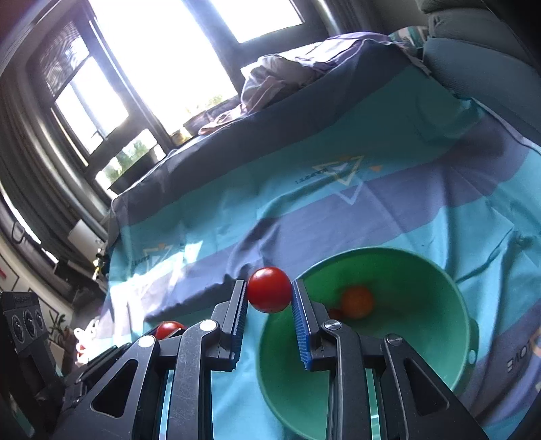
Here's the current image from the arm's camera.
- How far off is point (212, 86) from point (96, 273)?
(A) 121 cm
(B) 391 cm
(C) 265 cm
(D) 179 cm
- (A)
- distance camera point (96, 273)
(A) 49 cm
(B) 33 cm
(C) 106 cm
(D) 72 cm
- (D)
- Let me check the distance from point (431, 169) to point (390, 136).
(A) 15 cm
(B) 26 cm
- (A)
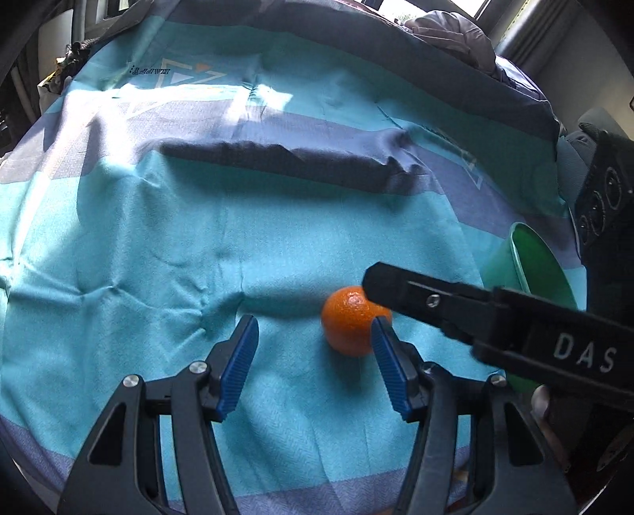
- How far off is point (144, 238) from point (383, 318)?
(A) 7 cm
(B) 11 cm
(C) 16 cm
- (C)
- distance camera point (290, 227)
(A) 20 cm
(B) 4 cm
(C) 9 cm
(D) 42 cm
- (A)
- Let me check the distance from point (290, 227) to point (354, 318).
(A) 10 cm
(B) 6 cm
- (A)
